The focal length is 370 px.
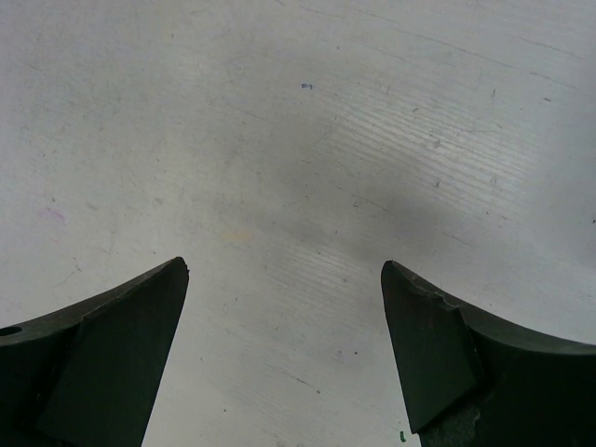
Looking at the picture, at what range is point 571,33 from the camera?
18.1 cm

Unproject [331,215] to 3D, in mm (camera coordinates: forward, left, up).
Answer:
(229, -21, 8)

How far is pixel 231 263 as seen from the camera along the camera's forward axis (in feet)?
0.83

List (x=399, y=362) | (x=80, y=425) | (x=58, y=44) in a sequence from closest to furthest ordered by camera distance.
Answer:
(x=80, y=425)
(x=399, y=362)
(x=58, y=44)

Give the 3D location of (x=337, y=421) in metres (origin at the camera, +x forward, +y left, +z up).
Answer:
(0.252, -0.027, -0.134)

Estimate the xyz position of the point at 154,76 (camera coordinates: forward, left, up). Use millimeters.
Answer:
(245, 98, 103)

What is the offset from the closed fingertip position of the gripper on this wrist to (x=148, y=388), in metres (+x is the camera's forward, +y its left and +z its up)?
(-0.035, 0.041, -0.034)

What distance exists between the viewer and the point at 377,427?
0.24 meters

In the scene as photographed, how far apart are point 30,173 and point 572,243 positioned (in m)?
0.38

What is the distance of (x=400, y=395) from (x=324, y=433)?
6.4cm

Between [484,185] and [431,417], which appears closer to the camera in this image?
[431,417]

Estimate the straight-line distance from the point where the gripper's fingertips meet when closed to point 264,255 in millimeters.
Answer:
97

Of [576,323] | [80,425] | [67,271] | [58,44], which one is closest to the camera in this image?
[80,425]

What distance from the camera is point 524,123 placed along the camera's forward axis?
0.19 metres

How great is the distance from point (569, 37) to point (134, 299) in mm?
230

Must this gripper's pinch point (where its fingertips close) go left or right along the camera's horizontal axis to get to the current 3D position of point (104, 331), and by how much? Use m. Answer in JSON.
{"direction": "left", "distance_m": 0.041}

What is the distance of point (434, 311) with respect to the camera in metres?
0.09

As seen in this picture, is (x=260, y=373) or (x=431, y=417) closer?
(x=431, y=417)

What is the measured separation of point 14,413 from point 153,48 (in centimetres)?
24.0

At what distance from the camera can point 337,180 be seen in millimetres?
224

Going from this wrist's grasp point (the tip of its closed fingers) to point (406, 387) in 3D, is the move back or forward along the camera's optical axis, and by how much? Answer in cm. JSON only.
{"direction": "back", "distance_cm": 3.2}

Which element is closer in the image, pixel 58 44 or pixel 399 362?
pixel 399 362

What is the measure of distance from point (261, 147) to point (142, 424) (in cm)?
16.8

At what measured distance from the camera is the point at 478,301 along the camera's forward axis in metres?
0.21

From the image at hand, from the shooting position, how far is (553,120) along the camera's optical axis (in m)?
0.19

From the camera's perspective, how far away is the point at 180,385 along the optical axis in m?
0.28

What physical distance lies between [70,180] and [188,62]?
0.433ft
